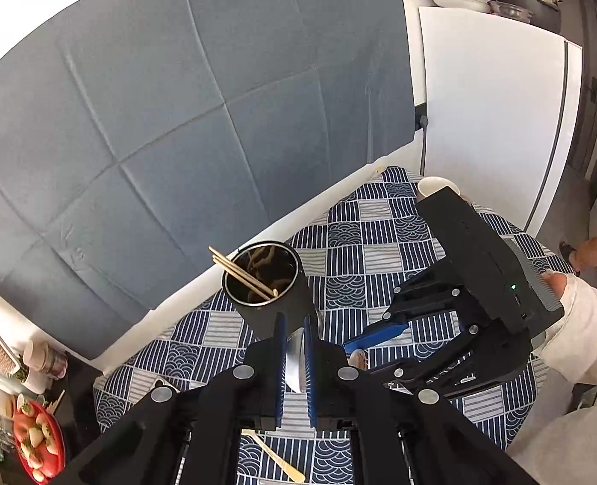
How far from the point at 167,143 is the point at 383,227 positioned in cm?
46.2

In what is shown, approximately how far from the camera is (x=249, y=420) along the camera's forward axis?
6.3cm

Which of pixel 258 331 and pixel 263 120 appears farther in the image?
pixel 263 120

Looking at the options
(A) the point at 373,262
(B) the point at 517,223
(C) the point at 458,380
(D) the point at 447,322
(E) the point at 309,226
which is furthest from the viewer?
(B) the point at 517,223

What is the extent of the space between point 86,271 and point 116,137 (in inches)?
9.98

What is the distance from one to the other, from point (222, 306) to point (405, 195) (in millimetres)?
501

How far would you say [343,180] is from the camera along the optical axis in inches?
27.26

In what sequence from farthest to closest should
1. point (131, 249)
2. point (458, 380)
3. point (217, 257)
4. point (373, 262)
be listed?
point (373, 262) > point (131, 249) > point (217, 257) > point (458, 380)

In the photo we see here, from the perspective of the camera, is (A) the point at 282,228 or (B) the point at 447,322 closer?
(B) the point at 447,322

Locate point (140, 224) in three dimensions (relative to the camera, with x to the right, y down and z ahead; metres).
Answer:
(-0.284, -0.035, 0.413)

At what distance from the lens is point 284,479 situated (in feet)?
0.85

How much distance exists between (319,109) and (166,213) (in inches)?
15.12

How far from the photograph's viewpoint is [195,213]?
47.7 cm

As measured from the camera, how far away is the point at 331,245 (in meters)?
0.56

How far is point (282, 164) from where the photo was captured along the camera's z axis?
0.55 metres

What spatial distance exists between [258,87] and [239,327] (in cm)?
44.6

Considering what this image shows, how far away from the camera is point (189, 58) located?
32.3cm

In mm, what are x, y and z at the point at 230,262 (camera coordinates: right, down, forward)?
(-91, 26, 344)

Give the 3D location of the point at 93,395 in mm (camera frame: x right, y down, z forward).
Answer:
(-455, 331, 373)

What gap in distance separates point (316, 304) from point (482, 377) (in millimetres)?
358

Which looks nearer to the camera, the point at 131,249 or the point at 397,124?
the point at 131,249

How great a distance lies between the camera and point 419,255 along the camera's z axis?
1.597 ft

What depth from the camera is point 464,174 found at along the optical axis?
777 millimetres
